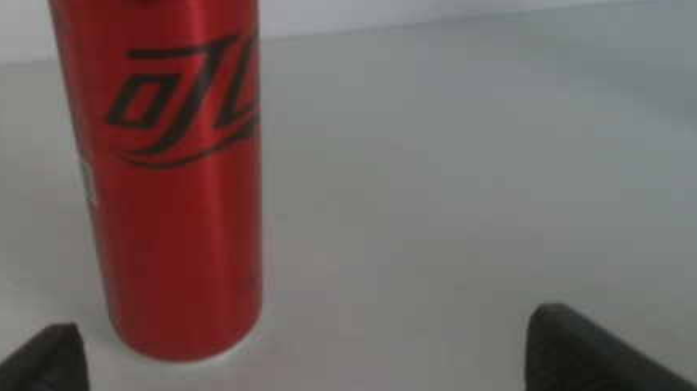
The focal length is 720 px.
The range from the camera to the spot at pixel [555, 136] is 38.9 cm.
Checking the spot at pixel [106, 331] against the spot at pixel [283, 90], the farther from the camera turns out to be the spot at pixel [283, 90].
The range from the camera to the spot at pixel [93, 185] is 20.6 cm.
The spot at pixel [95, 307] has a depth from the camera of 27.1 cm.
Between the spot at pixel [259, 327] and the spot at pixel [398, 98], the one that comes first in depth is the spot at pixel [259, 327].
